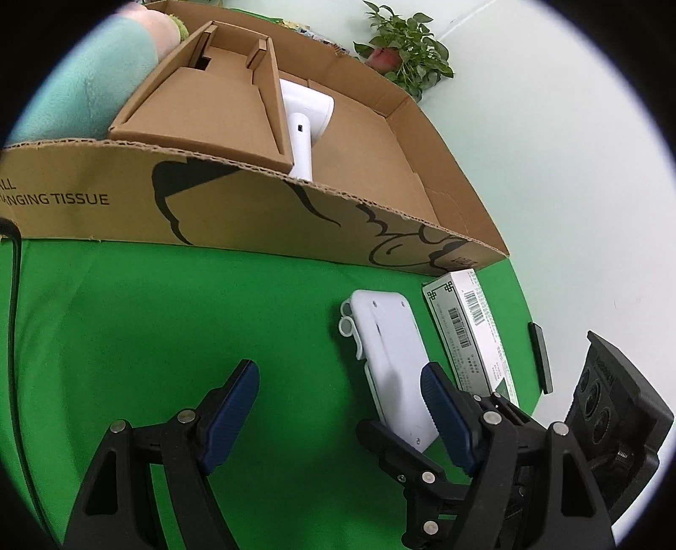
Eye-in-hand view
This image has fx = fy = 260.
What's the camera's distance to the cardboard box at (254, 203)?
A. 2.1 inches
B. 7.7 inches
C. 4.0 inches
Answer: C
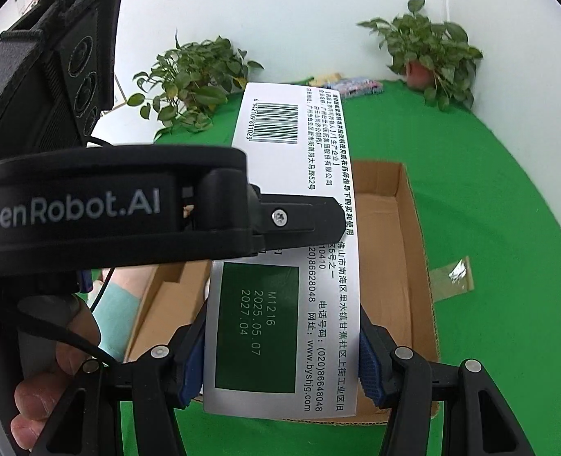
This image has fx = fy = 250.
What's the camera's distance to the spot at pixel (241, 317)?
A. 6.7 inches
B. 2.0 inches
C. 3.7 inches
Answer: C
